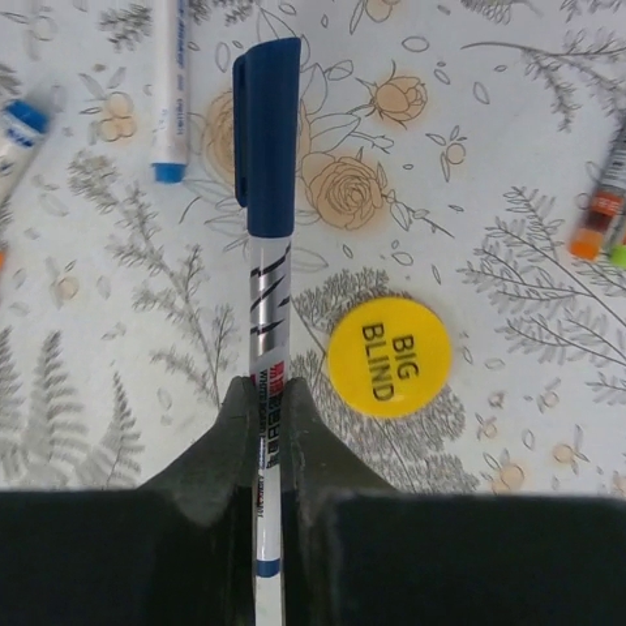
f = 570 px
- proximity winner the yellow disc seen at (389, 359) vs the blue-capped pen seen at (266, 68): The blue-capped pen.
